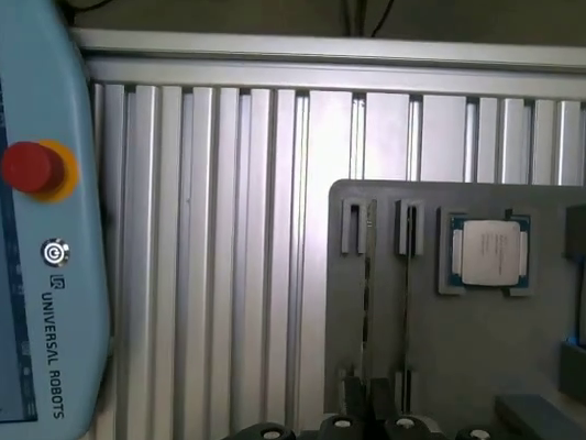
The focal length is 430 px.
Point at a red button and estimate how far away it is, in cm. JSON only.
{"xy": [32, 167], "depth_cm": 23.9}
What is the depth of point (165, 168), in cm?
30.1
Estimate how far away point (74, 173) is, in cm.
25.8
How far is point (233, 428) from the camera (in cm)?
30.0
